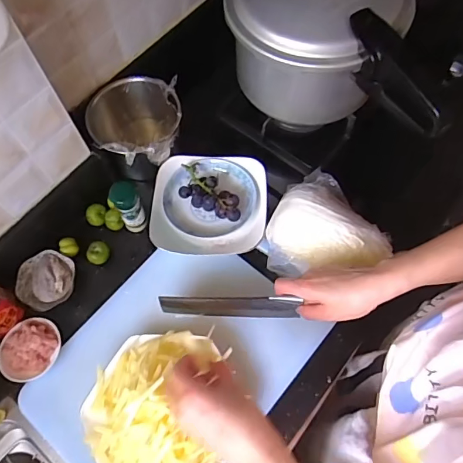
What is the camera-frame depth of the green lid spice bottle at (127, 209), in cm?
69.5
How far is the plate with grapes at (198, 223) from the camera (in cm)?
71.7
